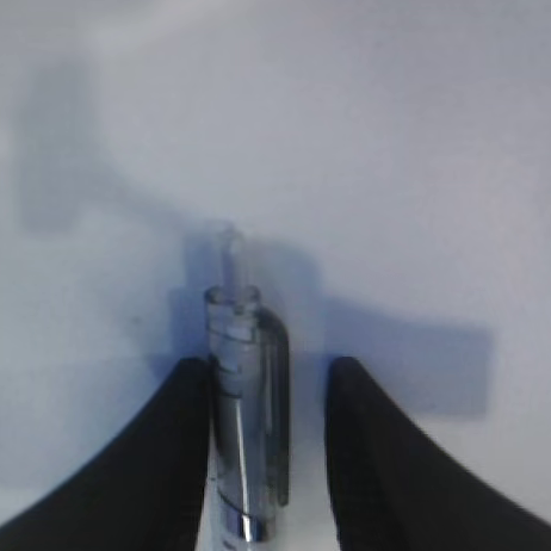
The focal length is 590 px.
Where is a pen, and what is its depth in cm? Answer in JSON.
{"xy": [249, 357], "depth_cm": 10.5}
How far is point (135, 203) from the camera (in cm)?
10.6
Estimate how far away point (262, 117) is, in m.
0.10
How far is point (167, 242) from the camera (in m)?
0.11
